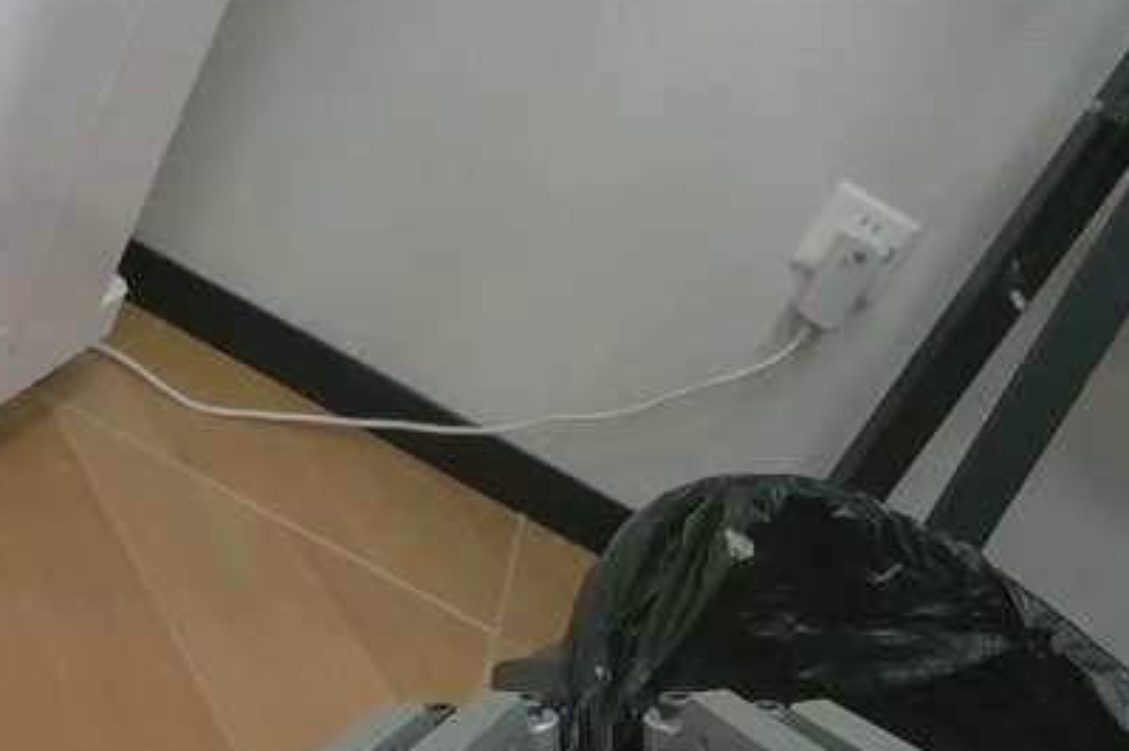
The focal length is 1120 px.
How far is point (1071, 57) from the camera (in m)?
0.951
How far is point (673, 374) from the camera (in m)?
1.073
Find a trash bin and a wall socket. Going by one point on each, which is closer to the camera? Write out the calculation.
Trash bin: at (994, 664), depth ≈ 26.3 cm
Wall socket: at (856, 241), depth ≈ 99.8 cm
Comparison: 26.3 < 99.8
Closer: trash bin
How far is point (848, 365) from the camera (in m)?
1.056
